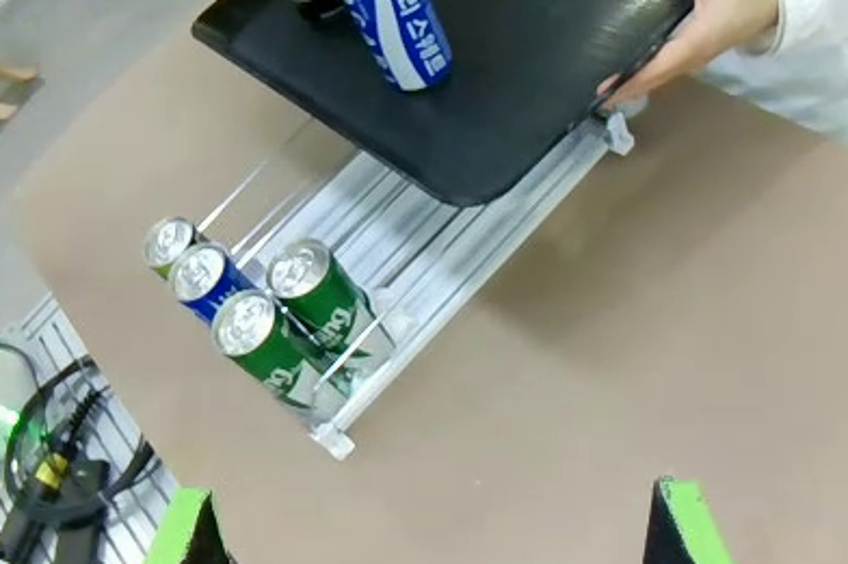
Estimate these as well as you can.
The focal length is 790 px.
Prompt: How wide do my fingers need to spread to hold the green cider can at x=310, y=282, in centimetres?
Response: 4.7 centimetres

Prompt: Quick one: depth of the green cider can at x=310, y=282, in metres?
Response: 0.535 metres

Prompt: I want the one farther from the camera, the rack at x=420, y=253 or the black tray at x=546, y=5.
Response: the rack

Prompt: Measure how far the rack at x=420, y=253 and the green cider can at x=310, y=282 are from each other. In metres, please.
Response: 0.175 metres

